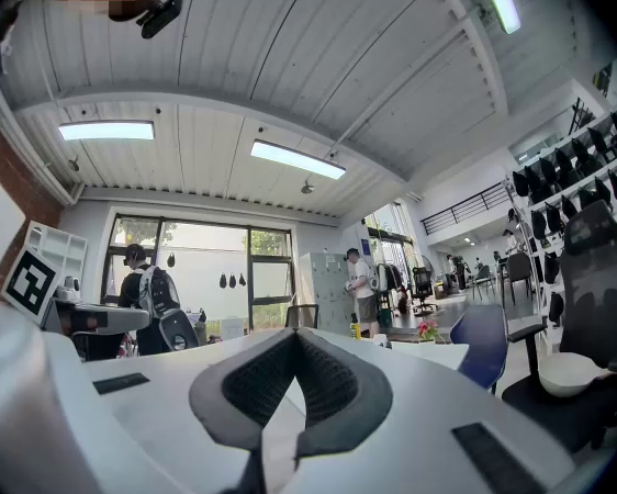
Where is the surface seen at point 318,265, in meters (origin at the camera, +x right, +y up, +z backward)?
(0.191, -0.327, -2.991)

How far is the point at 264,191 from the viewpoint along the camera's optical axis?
111.57 inches

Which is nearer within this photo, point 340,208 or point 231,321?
point 231,321

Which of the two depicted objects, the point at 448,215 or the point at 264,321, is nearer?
the point at 264,321

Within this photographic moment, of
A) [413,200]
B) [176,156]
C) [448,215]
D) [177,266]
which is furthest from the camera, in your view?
[413,200]

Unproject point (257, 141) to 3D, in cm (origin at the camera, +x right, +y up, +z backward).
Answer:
(-49.9, 106.9, -145.4)

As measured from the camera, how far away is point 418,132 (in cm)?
184.1

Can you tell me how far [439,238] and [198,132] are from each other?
21.837ft

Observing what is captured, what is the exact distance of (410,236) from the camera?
5.392 metres

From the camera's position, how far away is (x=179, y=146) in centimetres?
156.6

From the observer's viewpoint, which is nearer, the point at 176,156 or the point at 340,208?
the point at 176,156

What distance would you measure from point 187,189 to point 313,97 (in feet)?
7.886

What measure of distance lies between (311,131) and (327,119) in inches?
12.41

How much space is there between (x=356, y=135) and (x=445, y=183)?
4.773 meters

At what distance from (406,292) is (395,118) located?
439.7 centimetres

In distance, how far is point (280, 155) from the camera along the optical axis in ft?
5.477

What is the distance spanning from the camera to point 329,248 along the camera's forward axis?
3.881 meters

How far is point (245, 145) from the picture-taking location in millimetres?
1835

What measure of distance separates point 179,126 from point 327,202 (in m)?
2.889

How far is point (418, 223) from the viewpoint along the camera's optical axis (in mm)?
5406

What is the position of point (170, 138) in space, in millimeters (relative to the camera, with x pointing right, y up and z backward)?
(-1653, 1333, -1419)

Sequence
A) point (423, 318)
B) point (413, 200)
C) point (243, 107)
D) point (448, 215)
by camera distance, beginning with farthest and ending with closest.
point (413, 200) > point (448, 215) > point (423, 318) > point (243, 107)

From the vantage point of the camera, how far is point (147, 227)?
7.728 feet
